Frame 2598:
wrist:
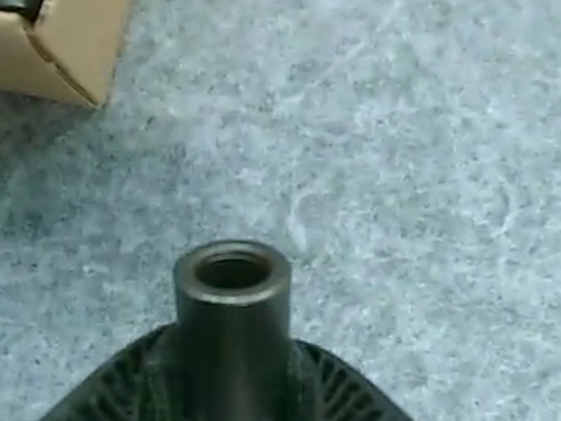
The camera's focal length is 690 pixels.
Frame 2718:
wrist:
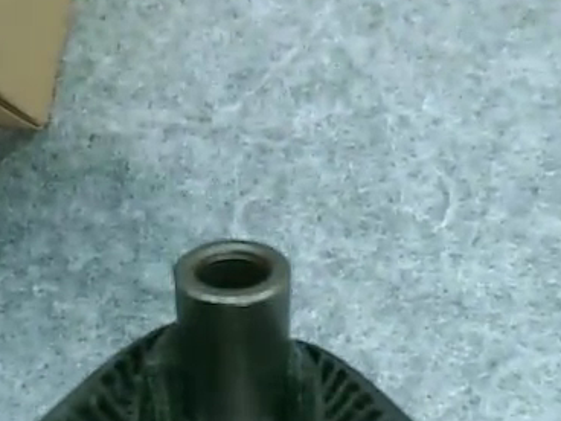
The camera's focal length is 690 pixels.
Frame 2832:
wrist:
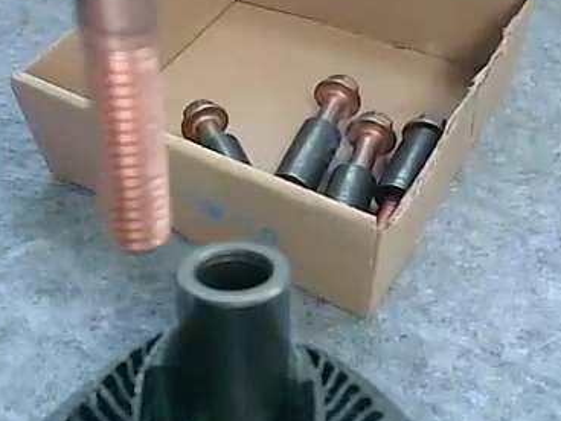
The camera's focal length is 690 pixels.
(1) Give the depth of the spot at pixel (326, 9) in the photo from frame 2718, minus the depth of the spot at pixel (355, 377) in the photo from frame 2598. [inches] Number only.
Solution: 2.7
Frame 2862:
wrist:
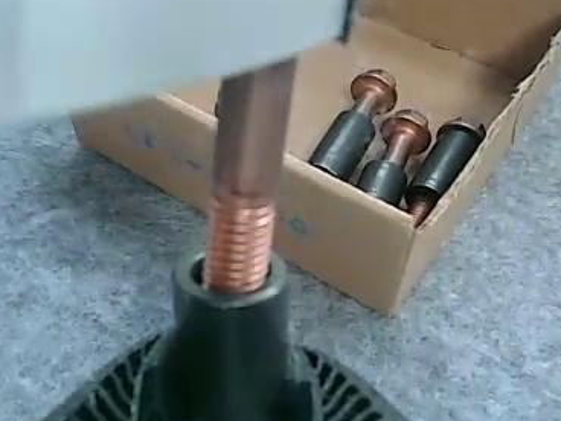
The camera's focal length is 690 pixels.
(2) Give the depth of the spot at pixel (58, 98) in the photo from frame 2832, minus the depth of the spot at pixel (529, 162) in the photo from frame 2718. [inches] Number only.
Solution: 2.8
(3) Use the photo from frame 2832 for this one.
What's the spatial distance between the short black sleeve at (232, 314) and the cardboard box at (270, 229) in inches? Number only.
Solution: 4.9
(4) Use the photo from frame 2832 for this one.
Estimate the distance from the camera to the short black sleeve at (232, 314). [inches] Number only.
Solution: 4.1
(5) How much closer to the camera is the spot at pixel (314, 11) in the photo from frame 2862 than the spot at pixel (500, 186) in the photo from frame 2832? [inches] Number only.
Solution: 7.6
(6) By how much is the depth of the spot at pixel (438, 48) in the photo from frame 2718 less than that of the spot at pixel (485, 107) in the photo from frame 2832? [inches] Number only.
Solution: 3.7
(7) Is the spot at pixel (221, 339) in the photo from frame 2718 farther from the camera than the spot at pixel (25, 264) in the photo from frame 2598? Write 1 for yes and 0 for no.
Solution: 0
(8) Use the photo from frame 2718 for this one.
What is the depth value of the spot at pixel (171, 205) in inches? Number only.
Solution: 6.9
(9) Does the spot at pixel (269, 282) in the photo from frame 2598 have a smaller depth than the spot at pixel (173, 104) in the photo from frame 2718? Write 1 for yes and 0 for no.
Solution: 1
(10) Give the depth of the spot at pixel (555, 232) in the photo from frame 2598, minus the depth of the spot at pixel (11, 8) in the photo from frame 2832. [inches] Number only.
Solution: -8.3
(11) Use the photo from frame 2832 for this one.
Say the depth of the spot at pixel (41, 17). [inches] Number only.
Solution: 14.7
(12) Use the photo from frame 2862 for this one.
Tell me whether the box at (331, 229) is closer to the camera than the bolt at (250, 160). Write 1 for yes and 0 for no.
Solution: 0
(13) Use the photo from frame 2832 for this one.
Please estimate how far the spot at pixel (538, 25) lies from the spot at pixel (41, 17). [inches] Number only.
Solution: 10.1
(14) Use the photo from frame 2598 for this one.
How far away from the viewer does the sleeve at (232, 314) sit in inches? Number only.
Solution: 4.1
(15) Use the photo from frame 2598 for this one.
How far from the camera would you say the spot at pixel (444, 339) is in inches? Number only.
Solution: 6.6
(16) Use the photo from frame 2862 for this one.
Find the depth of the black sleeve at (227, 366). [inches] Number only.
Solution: 4.2
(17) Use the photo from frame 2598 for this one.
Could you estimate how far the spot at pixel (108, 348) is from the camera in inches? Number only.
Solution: 6.7
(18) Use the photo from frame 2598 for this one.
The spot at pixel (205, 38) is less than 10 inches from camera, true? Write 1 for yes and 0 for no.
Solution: 1
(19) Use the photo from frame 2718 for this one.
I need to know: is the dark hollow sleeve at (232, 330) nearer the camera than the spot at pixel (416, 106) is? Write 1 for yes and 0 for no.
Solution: 1
